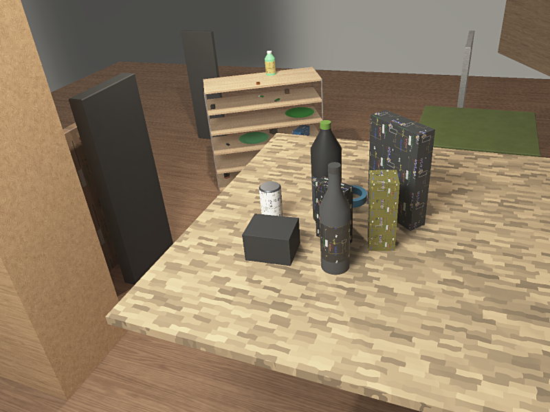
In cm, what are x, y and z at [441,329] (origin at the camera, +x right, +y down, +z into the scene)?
(36.9, 27.5, 107.2)

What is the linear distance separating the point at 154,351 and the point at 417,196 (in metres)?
1.51

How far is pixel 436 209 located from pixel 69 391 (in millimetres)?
1680

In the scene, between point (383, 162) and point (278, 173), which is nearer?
point (383, 162)

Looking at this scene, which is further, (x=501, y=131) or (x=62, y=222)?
(x=501, y=131)

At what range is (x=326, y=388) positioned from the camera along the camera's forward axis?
201.8 cm

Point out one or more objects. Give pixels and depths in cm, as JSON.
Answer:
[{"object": "can", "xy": [271, 198], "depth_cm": 141.9}, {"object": "bottle", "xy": [335, 225], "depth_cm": 117.5}, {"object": "box", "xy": [404, 156], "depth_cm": 131.2}]

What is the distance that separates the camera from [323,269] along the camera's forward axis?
1272 mm

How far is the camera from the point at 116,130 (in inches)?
92.49

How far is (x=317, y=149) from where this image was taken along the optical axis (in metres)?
1.34

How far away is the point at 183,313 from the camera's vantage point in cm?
117.6

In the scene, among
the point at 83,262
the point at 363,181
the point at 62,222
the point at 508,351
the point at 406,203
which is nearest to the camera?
the point at 508,351

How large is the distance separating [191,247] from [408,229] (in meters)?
0.63

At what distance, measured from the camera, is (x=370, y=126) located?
4.577 feet

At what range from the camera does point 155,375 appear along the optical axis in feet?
7.02

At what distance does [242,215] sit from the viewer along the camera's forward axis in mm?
1532

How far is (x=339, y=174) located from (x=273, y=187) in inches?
12.95

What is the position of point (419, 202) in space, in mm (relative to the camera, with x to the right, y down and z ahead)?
(408, -9, 1361)
